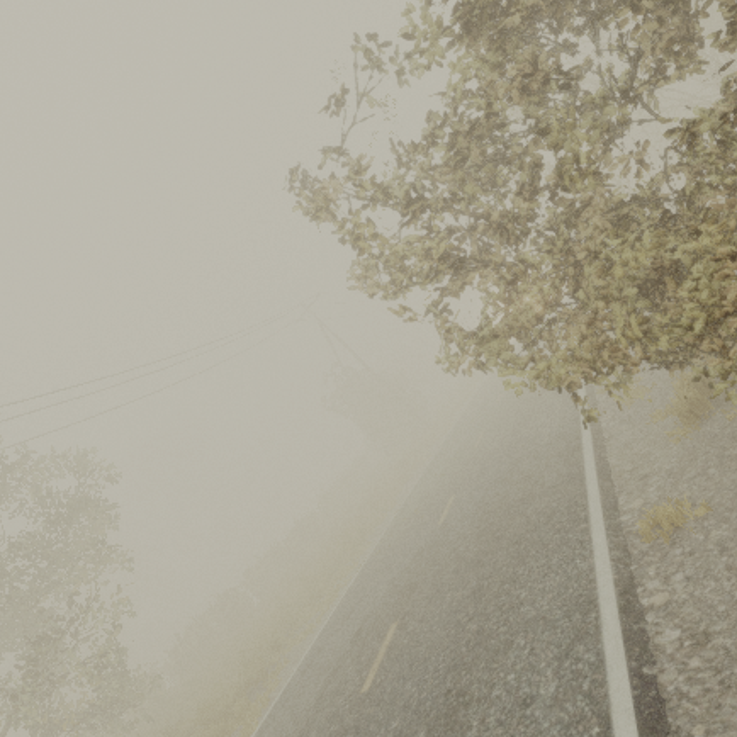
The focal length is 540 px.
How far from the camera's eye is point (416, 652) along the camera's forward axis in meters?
7.28

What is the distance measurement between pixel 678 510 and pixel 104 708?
49.4 ft

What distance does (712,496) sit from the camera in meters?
6.02

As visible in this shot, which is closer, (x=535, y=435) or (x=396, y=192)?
(x=396, y=192)

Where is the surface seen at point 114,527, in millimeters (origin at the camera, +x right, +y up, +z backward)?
(-6947, -4294, -14299)

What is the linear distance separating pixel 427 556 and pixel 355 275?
6.12m

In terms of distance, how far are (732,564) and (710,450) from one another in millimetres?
2258

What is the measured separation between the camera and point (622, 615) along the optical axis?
203 inches

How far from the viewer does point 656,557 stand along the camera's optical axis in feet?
18.9

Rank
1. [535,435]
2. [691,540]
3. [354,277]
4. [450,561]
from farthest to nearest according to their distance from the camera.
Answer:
[535,435], [450,561], [354,277], [691,540]

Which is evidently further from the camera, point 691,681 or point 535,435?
point 535,435

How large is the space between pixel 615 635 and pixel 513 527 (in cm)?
380

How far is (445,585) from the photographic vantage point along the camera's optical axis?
28.3 feet

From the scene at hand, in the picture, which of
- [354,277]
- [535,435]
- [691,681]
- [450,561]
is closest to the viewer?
[691,681]

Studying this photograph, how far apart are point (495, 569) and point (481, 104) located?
235 inches

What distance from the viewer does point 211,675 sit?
1738 cm

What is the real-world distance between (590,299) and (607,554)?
2803 millimetres

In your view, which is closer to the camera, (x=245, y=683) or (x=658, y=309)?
(x=658, y=309)

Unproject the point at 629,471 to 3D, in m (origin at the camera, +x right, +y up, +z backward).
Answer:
(3.57, -1.40, -8.00)

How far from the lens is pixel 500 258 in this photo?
535cm

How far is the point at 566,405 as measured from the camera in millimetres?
13235
